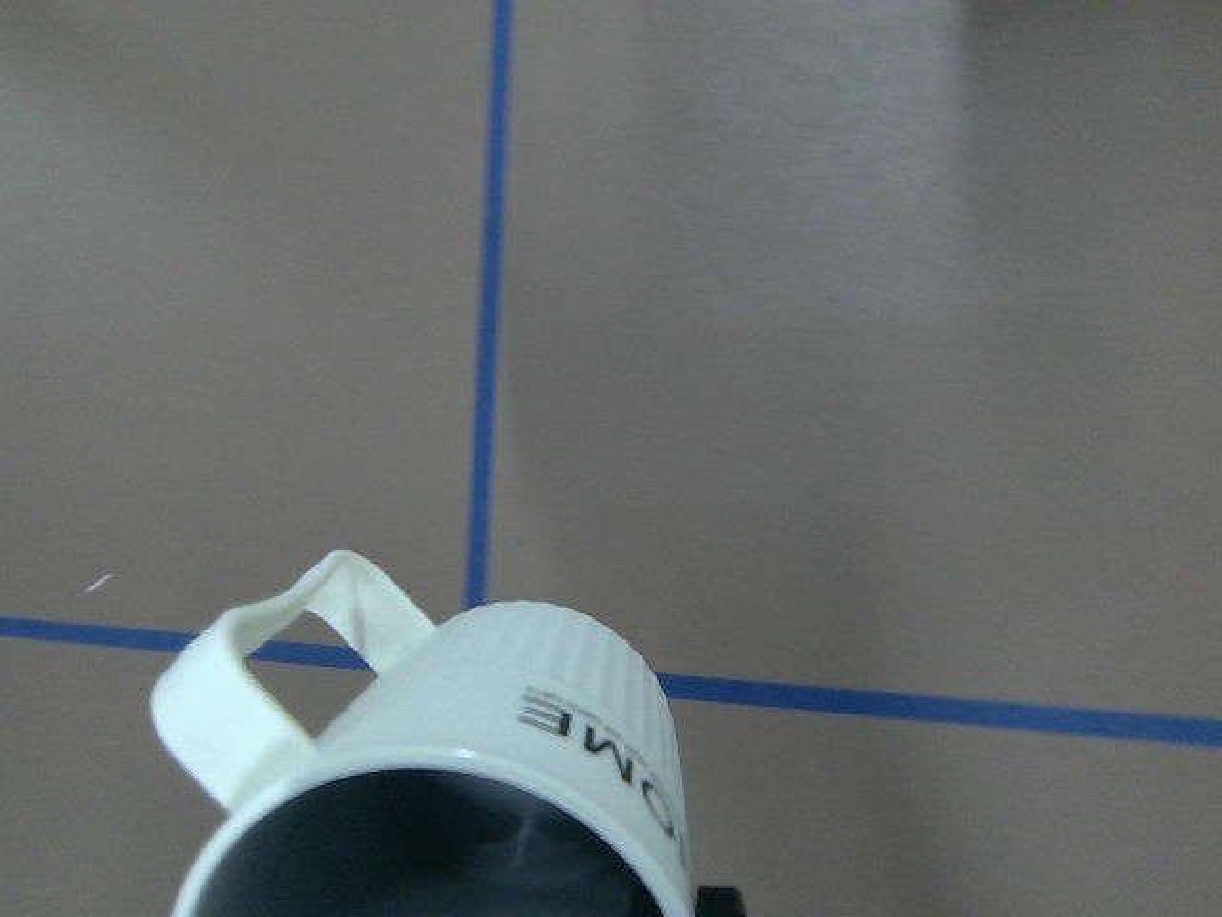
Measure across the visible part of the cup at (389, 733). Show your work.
Physical span ≈ 8.0 cm
Opposite edges: (159, 733), (674, 733)
Apparent span = 674 - 159 = 515 px
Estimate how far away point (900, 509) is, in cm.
36.2
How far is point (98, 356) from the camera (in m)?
0.465
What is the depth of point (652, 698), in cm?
14.9
